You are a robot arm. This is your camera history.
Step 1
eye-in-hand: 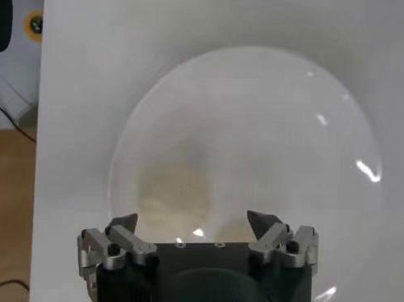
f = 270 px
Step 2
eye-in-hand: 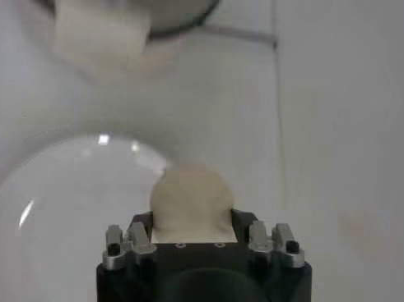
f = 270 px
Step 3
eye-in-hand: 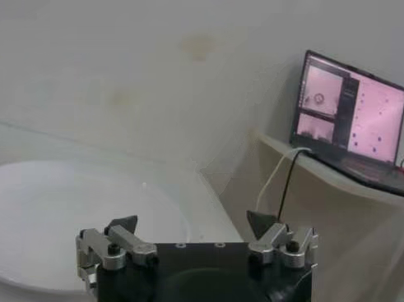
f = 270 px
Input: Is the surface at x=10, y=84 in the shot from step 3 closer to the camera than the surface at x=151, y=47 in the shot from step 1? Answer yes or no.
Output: no
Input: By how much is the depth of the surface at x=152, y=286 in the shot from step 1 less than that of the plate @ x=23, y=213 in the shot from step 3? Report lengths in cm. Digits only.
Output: 21.6
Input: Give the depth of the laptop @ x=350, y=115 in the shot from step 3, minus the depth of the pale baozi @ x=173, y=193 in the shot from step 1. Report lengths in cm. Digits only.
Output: 49.2
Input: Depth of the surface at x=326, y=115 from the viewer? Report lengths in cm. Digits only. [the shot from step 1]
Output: 32.2
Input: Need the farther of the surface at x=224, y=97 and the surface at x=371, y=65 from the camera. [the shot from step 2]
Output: surface at x=224, y=97
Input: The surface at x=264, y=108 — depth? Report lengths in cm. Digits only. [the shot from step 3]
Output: 80.1
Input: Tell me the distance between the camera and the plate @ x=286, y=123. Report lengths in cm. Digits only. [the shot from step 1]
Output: 32.1
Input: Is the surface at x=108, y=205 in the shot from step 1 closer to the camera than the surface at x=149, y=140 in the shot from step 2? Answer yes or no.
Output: yes
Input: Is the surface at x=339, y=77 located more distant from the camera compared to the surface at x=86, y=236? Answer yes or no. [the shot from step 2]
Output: yes
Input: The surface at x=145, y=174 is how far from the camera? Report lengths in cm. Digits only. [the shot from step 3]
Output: 63.4
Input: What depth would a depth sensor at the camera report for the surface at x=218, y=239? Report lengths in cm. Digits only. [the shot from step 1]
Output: 31.1
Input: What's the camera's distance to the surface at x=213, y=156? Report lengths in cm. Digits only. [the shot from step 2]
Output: 49.8
